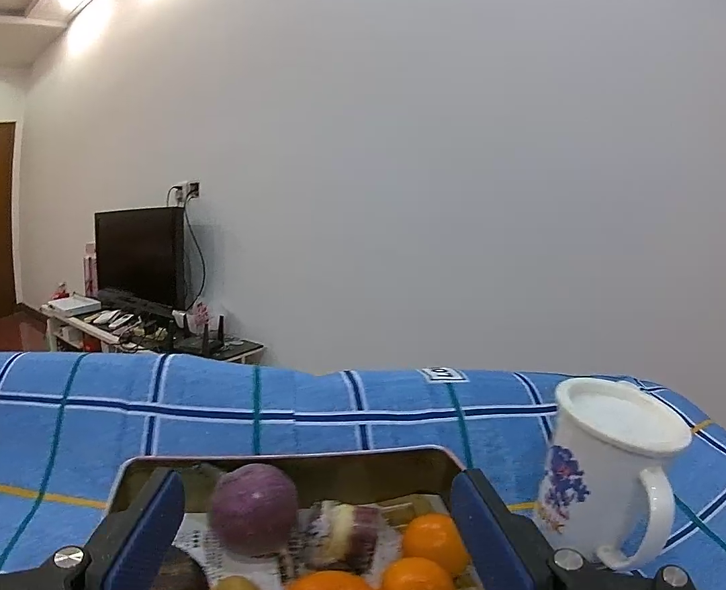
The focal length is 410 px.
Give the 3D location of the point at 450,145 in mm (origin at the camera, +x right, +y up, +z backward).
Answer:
(263, 446, -1148)

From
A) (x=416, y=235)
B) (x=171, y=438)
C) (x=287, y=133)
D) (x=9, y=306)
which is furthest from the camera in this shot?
(x=9, y=306)

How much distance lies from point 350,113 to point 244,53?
0.629 m

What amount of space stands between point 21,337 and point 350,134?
10.528ft

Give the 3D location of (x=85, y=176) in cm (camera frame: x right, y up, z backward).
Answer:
(-177.0, 86.5, -220.2)

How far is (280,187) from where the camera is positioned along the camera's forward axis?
145.5 cm

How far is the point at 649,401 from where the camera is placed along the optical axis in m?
0.233

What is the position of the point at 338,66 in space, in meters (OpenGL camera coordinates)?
(-0.063, 0.808, -1.287)

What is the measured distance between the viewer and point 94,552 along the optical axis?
0.058 meters

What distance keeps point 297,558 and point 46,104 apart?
13.359 ft

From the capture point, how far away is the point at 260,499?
17.8cm

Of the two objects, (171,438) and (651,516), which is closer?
(651,516)

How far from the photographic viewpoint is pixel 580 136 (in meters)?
0.959

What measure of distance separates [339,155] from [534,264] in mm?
706

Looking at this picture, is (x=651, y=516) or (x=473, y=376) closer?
(x=651, y=516)

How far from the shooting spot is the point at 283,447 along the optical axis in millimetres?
263

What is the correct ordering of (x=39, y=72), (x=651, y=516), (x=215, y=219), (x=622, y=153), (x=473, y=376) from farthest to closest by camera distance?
(x=39, y=72) > (x=215, y=219) > (x=622, y=153) > (x=473, y=376) > (x=651, y=516)

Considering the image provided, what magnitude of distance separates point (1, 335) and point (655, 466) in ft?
13.415

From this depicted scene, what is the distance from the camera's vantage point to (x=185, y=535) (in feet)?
0.635

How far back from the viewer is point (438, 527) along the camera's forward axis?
18.9 centimetres

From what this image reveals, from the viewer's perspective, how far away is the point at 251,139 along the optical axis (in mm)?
1499

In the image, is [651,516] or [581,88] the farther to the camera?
[581,88]

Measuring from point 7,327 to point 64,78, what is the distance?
2.337m
